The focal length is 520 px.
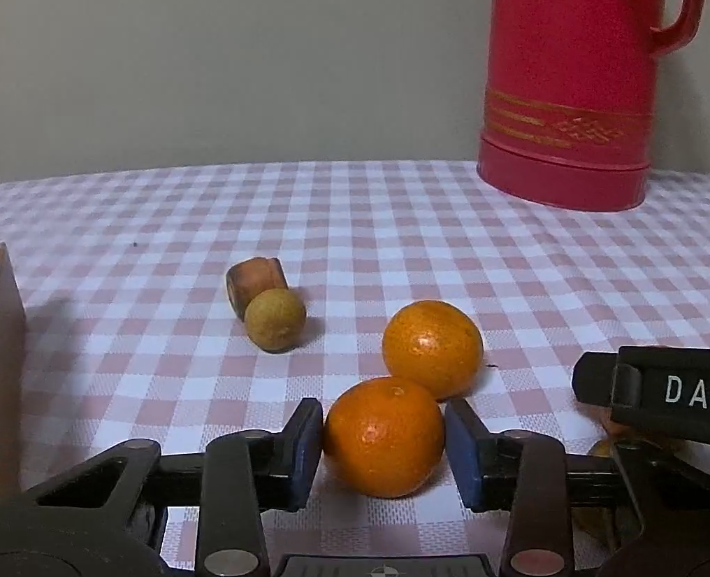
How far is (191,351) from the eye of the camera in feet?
0.737

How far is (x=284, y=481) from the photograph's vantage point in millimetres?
102

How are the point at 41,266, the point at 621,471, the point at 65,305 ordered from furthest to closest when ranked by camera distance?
1. the point at 41,266
2. the point at 65,305
3. the point at 621,471

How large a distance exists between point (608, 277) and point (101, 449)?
0.272 meters

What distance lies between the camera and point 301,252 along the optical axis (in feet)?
1.006

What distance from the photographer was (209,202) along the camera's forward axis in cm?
37.8

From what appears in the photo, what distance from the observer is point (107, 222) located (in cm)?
35.3

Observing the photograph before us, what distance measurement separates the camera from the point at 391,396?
14.2cm

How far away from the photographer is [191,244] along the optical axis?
319 mm

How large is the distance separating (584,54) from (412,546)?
331mm

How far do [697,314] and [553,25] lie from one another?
0.220 m

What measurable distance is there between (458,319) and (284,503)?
0.108 metres

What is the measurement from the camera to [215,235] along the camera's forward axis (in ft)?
1.084

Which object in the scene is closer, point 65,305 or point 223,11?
point 65,305

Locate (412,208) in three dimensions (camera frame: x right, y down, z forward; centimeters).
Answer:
(4.0, -5.6, 36.5)

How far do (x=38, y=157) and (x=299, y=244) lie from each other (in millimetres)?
376

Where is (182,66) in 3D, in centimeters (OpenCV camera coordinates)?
(-16.8, -21.1, 45.0)

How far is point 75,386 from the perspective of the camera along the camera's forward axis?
0.201 m

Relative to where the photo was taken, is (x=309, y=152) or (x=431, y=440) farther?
(x=309, y=152)

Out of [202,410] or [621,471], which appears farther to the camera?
[202,410]

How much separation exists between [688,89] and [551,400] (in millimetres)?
460

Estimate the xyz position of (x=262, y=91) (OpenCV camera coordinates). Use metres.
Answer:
(-0.089, -0.186, 0.466)

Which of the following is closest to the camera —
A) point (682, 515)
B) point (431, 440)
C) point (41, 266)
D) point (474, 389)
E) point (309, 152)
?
point (682, 515)
